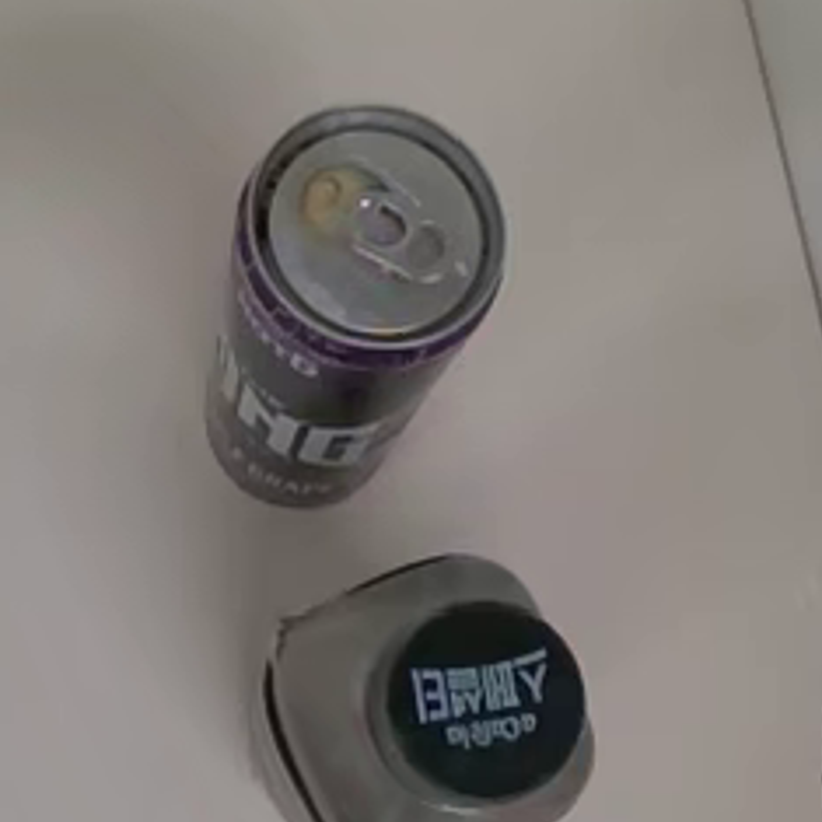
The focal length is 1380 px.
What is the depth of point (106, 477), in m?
0.412
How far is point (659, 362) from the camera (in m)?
0.459
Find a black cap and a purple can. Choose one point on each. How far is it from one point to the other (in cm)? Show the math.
Black cap: at (484, 687), depth ~ 25.9 cm
Purple can: at (369, 239), depth ~ 28.5 cm
Offset in the image plane ~ 9.3 cm
Depth offset = 28.5 - 25.9 = 2.6 cm
Total distance = sqrt(offset in the image plane**2 + depth offset**2) = sqrt(9.3**2 + 2.6**2) = 9.7 cm
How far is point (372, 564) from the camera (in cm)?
42.6
